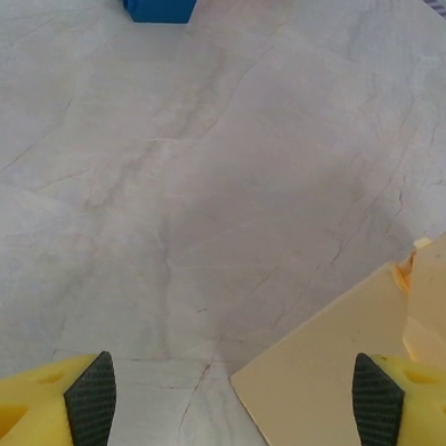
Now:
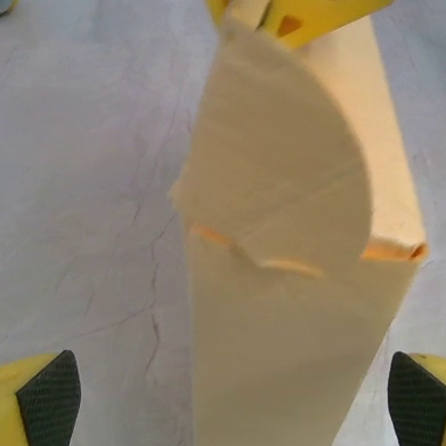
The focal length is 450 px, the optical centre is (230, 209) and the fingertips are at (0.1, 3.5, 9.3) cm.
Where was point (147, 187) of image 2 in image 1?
[352, 236]
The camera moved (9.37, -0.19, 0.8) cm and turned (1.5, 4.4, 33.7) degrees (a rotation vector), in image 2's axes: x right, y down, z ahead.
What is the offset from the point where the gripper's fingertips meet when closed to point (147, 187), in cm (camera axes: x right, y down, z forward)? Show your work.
Match in image 1: (352, 236)
Lens distortion: small
Corrected for the turn = (352, 236) rotated by (-1.5, -4.4, -33.7) degrees = (315, 185)
Disparity in x = 315 - 147 = 168 px
Pixels from centre = 315 - 230 = 85 px
Depth = (focal length * move right - pixels from centre * move ahead) / disparity = (450 * 9.37 - 85 * 0.8) / 168 = (4216.5 - 68) / 168 = 4148.5 / 168 = 24.7 cm
Right of the camera = (x - centre x) * depth / focal length = (147 - 230) * 24.7 / 450 = -4.6 cm
Down from the camera = (y - centre y) * depth / focal length = (187 - 209) * 24.7 / 450 = -1.2 cm
From the fingertips = (right, down, depth) - fingertips = (-4.6, -1.2, 24.7) - (0.1, 3.5, 9.3) = (-4.7, -4.7, 15.4) cm
Would closing now pinch that exact spot? no
